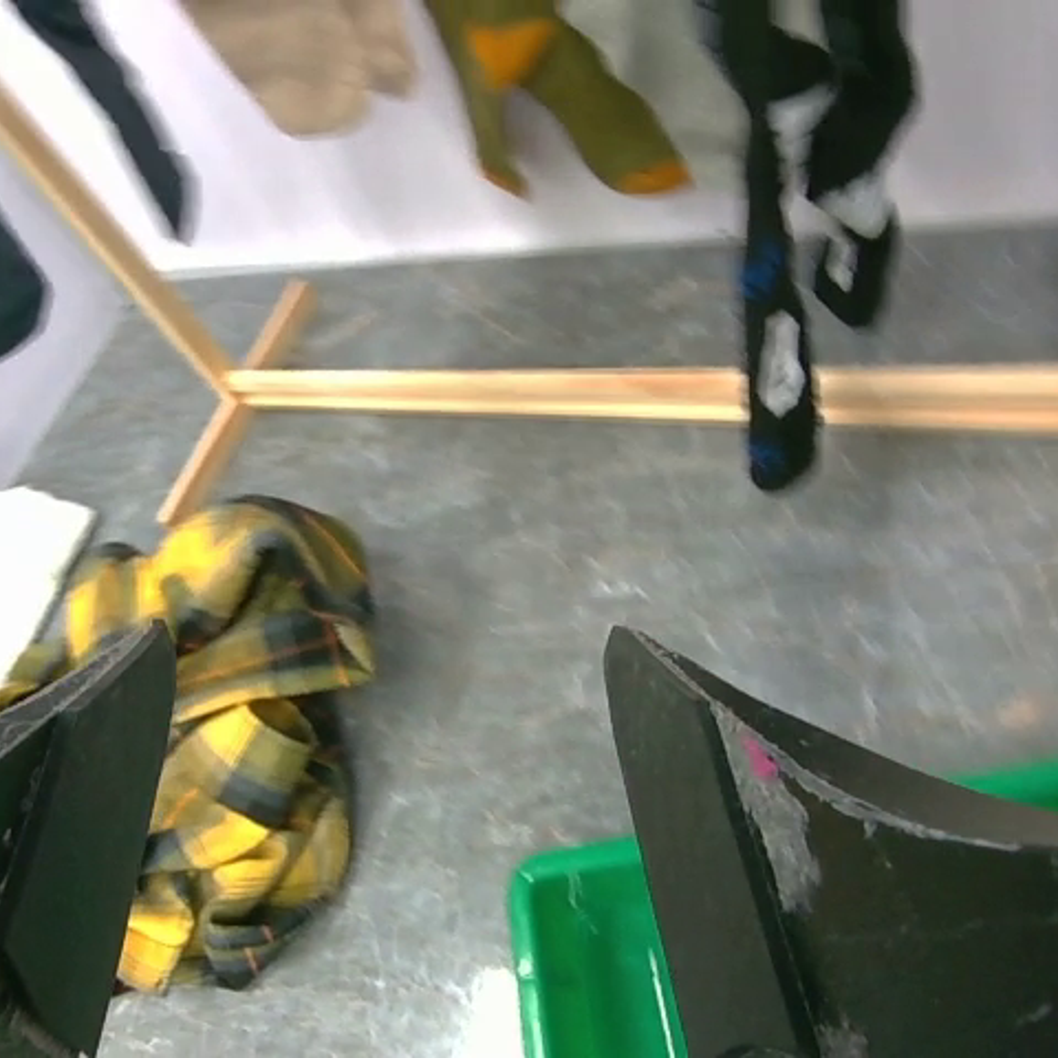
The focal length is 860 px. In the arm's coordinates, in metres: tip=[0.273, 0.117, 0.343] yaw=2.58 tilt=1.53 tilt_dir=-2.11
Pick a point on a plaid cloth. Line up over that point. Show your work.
Plaid cloth: at (230, 748)
Going straight down, the gripper lands at: (691, 986)
Offset right in the picture ≈ -0.205 m
Offset up in the picture ≈ 0.118 m
Picture right, in the arm's axes = (cos(yaw), sin(yaw)) = (cos(2.58), sin(2.58)) = (-0.846, 0.533)
Picture up, in the arm's axes = (-sin(yaw), cos(yaw)) = (-0.533, -0.846)
Move = offset right · picture right + offset up · picture up = -0.205 · (-0.846, 0.533) + 0.118 · (-0.533, -0.846) = (0.111, -0.209) m
Goal = tip + move = (0.273, 0.117) + (0.111, -0.209) = (0.384, -0.092) m
Length of the move = √(0.111² + (-0.209)²) = 0.237 m
Lined up before moving (within 0.02 m)? 0.237 ≥ 0.02, so no
